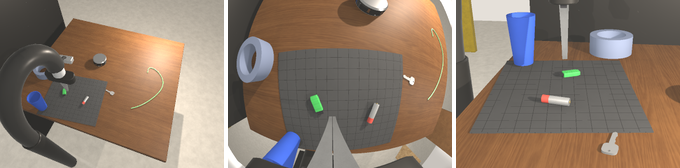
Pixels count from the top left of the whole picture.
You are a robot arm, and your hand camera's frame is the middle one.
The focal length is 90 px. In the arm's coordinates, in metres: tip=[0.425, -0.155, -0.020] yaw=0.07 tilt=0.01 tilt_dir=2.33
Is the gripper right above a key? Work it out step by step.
Key: at (409, 79)
Going straight down, the gripper lands at: (332, 108)
Gap right in the picture ≈ 0.218 m
Gap up in the picture ≈ 0.069 m
Picture right, in the arm's axes = (cos(yaw), sin(yaw)) = (cos(0.07), sin(0.07)) = (0.998, 0.070)
Picture up, in the arm's axes = (-sin(yaw), cos(yaw)) = (-0.070, 0.998)
Move = gap right × picture right + gap up × picture up = 0.218 × (0.998, 0.070) + 0.069 × (-0.070, 0.998) = (0.213, 0.084) m
Target = tip + move = (0.425, -0.155) + (0.213, 0.084) = (0.638, -0.071) m
Distance to move = √(0.213² + 0.084²) = 0.229 m
Lined up (within 0.02 m)? 0.229 ≥ 0.02, so no
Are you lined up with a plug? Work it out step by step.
Plug: at (316, 104)
Going straight down, the gripper lands at: (332, 108)
Gap right in the picture ≈ -0.033 m
Gap up in the picture ≈ 0.011 m
Picture right, in the arm's axes = (cos(yaw), sin(yaw)) = (cos(0.07), sin(0.07)) = (0.998, 0.070)
Picture up, in the arm's axes = (-sin(yaw), cos(yaw)) = (-0.070, 0.998)
Move = gap right × picture right + gap up × picture up = -0.033 × (0.998, 0.070) + 0.011 × (-0.070, 0.998) = (-0.034, 0.009) m
Target = tip + move = (0.425, -0.155) + (-0.034, 0.009) = (0.391, -0.146) m
Distance to move = √((-0.034)² + 0.009²) = 0.035 m
Lined up (within 0.02 m)? 0.035 ≥ 0.02, so no
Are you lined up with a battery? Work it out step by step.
Battery: at (373, 113)
Going straight down, the gripper lands at: (332, 108)
Gap right in the picture ≈ 0.095 m
Gap up in the picture ≈ -0.012 m
Picture right, in the arm's axes = (cos(yaw), sin(yaw)) = (cos(0.07), sin(0.07)) = (0.998, 0.070)
Picture up, in the arm's axes = (-sin(yaw), cos(yaw)) = (-0.070, 0.998)
Move = gap right × picture right + gap up × picture up = 0.095 × (0.998, 0.070) + (-0.012) × (-0.070, 0.998) = (0.096, -0.005) m
Target = tip + move = (0.425, -0.155) + (0.096, -0.005) = (0.521, -0.160) m
Distance to move = √(0.096² + (-0.005)²) = 0.096 m
Lined up (within 0.02 m)? 0.096 ≥ 0.02, so no
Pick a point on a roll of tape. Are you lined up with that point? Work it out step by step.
Roll of tape: at (261, 60)
Going straight down, the gripper lands at: (332, 108)
Gap right in the picture ≈ -0.150 m
Gap up in the picture ≈ 0.109 m
Picture right, in the arm's axes = (cos(yaw), sin(yaw)) = (cos(0.07), sin(0.07)) = (0.998, 0.070)
Picture up, in the arm's axes = (-sin(yaw), cos(yaw)) = (-0.070, 0.998)
Move = gap right × picture right + gap up × picture up = -0.150 × (0.998, 0.070) + 0.109 × (-0.070, 0.998) = (-0.157, 0.098) m
Target = tip + move = (0.425, -0.155) + (-0.157, 0.098) = (0.268, -0.057) m
Distance to move = √((-0.157)² + 0.098²) = 0.185 m
Lined up (within 0.02 m)? 0.185 ≥ 0.02, so no
